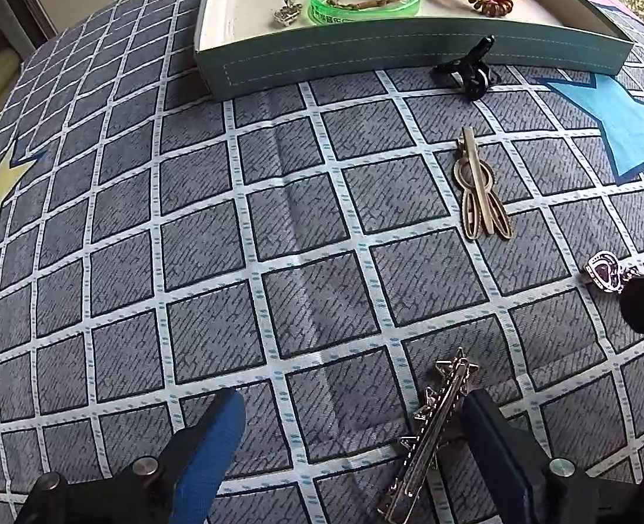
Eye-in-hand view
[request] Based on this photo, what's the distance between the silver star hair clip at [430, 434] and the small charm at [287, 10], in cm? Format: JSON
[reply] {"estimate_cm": 26.6}
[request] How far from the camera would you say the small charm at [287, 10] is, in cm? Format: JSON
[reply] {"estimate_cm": 21.3}
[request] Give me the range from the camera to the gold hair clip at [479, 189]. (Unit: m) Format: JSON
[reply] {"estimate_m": 0.144}
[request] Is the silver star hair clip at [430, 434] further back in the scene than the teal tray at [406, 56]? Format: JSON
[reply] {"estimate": false}
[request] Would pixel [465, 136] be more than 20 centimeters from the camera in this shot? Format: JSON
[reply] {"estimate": false}
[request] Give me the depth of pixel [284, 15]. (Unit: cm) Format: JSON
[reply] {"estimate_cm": 21.1}
